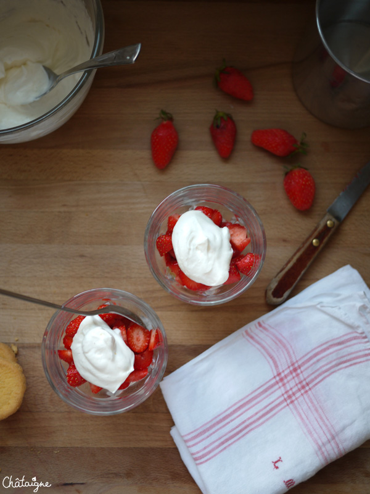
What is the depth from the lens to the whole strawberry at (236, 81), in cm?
43.9
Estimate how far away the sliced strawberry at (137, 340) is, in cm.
40.3
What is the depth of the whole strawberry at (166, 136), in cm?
43.3
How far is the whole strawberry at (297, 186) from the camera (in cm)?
43.3
